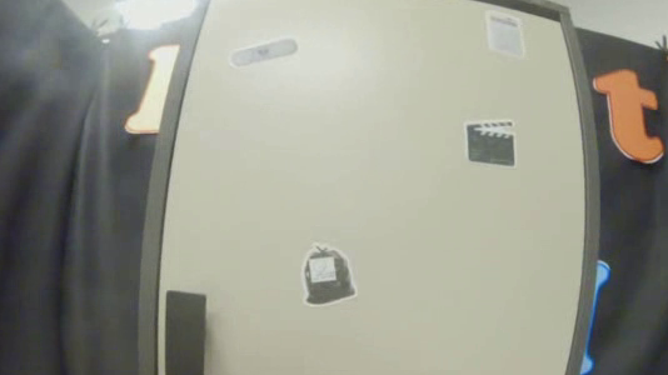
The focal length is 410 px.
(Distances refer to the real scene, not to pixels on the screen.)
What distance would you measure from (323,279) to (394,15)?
26.9 centimetres

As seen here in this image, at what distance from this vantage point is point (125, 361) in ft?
2.51

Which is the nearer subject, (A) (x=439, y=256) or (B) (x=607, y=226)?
(A) (x=439, y=256)

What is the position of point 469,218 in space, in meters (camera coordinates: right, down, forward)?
(0.104, 0.024, 0.302)

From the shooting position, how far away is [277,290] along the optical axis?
28.9cm

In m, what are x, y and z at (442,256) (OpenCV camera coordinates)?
(0.082, 0.058, 0.296)

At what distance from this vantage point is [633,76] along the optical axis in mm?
825

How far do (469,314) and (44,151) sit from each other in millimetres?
977

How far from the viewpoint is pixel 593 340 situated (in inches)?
28.55

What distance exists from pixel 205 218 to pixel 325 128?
0.12m

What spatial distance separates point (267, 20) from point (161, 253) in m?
0.24

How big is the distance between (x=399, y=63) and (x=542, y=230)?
0.641 feet

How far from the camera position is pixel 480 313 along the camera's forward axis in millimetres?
288

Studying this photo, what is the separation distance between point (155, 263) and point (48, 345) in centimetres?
75.4

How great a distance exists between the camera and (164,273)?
28.8cm

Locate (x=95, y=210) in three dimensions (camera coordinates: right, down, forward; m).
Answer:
(-0.553, 0.040, 0.842)

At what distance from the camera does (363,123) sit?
31.6cm

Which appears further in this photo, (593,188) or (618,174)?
(618,174)

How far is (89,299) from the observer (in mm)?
790

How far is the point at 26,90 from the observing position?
0.76m

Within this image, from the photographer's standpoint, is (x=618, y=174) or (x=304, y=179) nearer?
(x=304, y=179)
